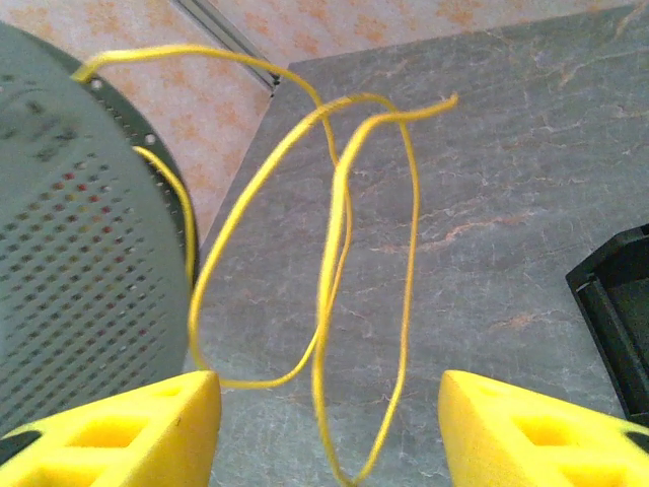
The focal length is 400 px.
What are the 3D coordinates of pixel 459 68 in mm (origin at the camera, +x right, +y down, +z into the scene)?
(168, -219, 504)

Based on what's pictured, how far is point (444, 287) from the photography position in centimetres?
40.6

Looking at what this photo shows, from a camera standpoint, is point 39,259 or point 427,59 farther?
point 427,59

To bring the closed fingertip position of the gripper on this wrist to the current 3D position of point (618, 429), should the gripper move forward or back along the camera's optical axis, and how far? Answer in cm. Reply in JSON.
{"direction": "back", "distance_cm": 2.9}

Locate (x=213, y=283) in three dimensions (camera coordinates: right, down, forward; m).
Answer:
(-0.189, 0.071, 0.651)

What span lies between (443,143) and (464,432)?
44.0 cm

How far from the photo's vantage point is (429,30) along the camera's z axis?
1.794ft

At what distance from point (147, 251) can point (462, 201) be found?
0.37 m

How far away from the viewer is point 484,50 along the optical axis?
0.49 m

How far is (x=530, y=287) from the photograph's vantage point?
356 mm

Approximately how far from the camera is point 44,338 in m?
0.11

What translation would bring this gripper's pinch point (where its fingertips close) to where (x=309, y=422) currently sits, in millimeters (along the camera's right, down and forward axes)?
(-21, 169, 349)

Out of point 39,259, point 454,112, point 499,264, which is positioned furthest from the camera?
point 454,112

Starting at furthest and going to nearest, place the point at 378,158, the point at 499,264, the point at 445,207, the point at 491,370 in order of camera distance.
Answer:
the point at 378,158
the point at 445,207
the point at 499,264
the point at 491,370

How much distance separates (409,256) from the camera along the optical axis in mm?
446

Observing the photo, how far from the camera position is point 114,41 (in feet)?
2.05

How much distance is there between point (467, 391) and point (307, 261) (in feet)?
1.52

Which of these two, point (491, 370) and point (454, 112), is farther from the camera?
point (454, 112)

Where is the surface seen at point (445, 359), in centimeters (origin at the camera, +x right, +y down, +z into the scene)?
(11.2, 11.4, 37.8)

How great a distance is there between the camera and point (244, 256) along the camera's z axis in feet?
2.06

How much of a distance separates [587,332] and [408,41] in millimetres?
462

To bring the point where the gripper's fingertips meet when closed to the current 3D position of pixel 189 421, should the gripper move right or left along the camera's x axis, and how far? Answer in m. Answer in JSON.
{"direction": "left", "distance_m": 0.027}

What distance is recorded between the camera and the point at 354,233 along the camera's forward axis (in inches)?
19.96

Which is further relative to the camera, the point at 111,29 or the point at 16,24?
the point at 111,29

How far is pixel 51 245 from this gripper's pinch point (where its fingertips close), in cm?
8.3

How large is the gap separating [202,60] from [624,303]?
73.7 cm

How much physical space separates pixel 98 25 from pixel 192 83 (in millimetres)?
164
